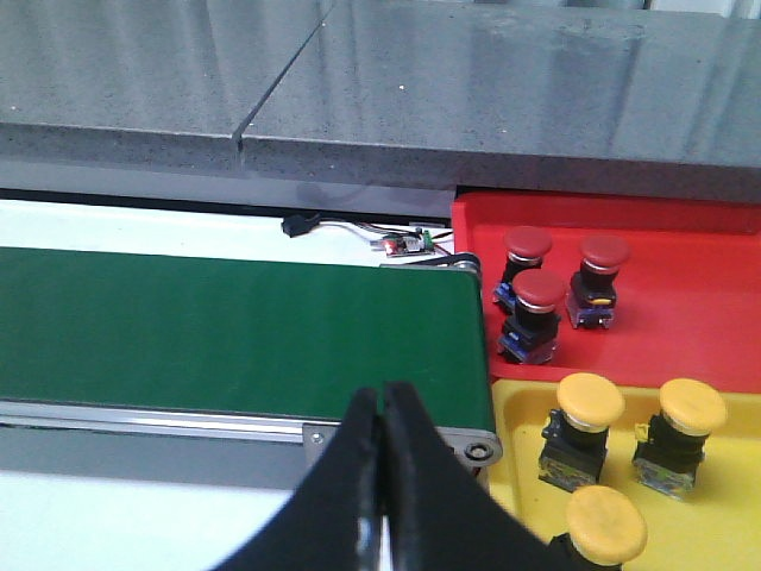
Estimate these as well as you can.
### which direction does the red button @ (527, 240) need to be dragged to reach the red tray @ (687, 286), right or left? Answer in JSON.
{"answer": "right"}

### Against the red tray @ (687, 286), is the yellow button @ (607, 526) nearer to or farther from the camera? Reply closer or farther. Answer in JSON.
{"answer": "closer"}

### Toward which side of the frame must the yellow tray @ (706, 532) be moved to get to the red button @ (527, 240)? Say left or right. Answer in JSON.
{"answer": "left"}

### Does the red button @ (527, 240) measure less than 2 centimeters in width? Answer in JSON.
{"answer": false}

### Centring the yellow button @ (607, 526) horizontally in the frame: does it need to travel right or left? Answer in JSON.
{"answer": "left"}

